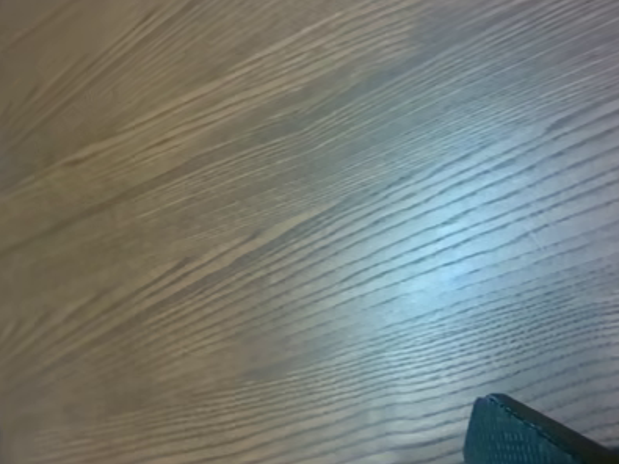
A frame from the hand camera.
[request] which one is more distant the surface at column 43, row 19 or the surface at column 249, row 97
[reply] The surface at column 43, row 19.
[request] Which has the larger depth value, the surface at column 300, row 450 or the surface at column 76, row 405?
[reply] The surface at column 76, row 405.
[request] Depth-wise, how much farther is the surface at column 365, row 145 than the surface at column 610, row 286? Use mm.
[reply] 76 mm.
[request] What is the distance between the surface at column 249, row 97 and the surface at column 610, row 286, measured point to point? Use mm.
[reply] 309 mm.
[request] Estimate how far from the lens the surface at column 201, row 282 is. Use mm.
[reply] 442 mm.
